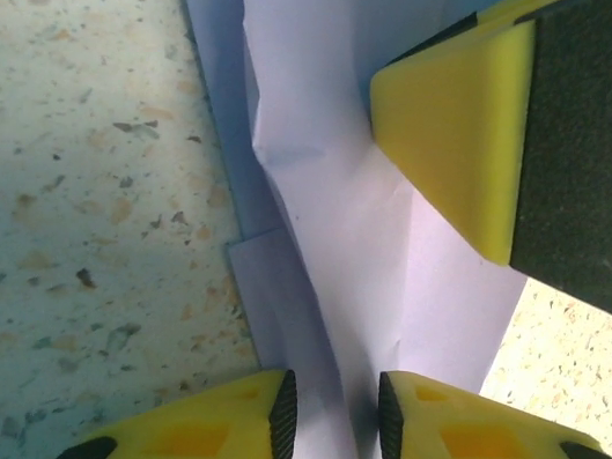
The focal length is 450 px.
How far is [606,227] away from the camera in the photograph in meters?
0.058

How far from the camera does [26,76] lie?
2.67 inches

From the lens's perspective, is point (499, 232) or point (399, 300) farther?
point (399, 300)

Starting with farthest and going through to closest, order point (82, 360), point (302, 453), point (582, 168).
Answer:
1. point (302, 453)
2. point (82, 360)
3. point (582, 168)

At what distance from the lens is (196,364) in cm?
8.7

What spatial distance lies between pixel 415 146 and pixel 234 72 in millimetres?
35

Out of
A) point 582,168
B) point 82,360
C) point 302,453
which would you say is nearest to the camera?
point 582,168

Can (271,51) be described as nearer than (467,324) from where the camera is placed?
Yes

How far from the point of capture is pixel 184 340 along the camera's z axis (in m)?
0.085

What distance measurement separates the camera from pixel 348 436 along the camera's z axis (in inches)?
4.20

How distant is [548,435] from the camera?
62 millimetres

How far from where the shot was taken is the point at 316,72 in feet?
0.287

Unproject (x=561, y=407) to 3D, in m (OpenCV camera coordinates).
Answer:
(0.088, 0.061, 0.149)

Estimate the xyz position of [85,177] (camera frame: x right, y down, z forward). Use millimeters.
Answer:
(-35, -8, 73)

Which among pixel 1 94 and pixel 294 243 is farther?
pixel 294 243

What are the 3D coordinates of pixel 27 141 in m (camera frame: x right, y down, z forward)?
(-0.042, -0.013, 0.069)

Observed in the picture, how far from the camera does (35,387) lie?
7.5 centimetres

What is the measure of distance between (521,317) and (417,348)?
0.133ft

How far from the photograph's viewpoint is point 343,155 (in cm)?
9.3

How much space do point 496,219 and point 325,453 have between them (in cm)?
7.0

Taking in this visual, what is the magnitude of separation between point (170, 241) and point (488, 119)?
0.056 m
